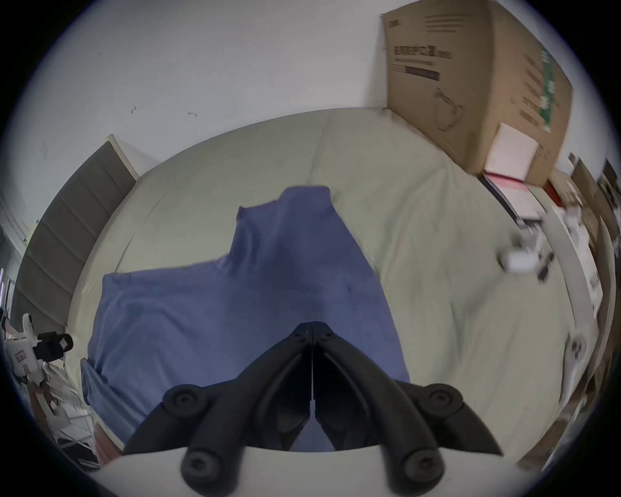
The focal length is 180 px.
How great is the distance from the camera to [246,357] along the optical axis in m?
0.16

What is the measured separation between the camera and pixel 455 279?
0.19 meters

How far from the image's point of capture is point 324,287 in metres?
0.20

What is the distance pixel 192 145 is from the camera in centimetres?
72.3

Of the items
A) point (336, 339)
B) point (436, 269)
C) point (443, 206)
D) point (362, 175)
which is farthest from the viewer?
point (362, 175)

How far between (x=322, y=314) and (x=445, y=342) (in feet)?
0.48

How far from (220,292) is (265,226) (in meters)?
0.12

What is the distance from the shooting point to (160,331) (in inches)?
7.83

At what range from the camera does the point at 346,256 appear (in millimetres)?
225

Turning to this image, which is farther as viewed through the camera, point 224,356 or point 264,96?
point 264,96

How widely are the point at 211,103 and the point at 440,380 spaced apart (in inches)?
42.61

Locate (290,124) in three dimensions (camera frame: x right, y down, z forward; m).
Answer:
(-0.071, -0.456, 0.573)

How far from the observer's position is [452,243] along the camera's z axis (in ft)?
0.71

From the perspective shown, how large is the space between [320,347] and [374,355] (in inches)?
4.64

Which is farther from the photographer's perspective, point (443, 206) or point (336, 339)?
point (443, 206)

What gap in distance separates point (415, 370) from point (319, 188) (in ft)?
0.97

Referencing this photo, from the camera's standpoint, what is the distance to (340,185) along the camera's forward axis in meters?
0.31

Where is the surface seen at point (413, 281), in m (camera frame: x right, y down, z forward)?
(0.124, 0.039, 0.198)

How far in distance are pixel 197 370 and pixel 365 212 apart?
0.32 m

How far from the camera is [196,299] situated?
0.22 m

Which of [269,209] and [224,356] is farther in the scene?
[269,209]

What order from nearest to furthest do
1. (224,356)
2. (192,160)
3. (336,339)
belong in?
(336,339) < (224,356) < (192,160)

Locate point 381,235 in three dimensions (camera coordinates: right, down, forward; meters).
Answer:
(0.098, -0.019, 0.241)
